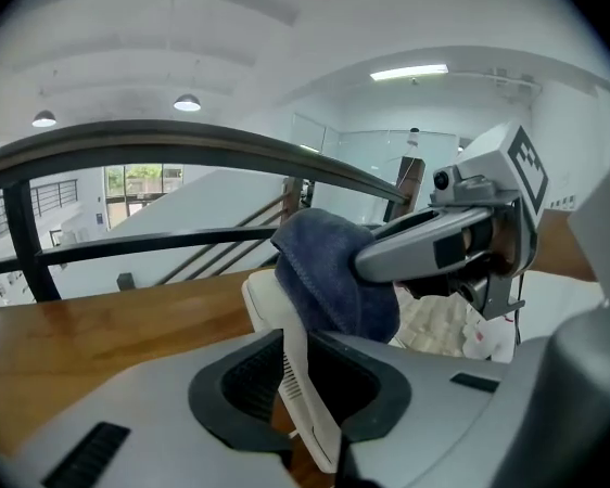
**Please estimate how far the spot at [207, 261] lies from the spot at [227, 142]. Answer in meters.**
Approximately 2.037 meters

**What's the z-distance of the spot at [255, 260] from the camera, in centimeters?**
Approximately 237.3 centimeters

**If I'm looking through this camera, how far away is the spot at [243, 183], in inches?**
Approximately 79.7 inches

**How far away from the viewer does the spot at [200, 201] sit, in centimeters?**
Approximately 174.5 centimeters

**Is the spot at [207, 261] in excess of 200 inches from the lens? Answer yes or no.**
No

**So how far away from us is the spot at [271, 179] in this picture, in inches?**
Approximately 88.8 inches

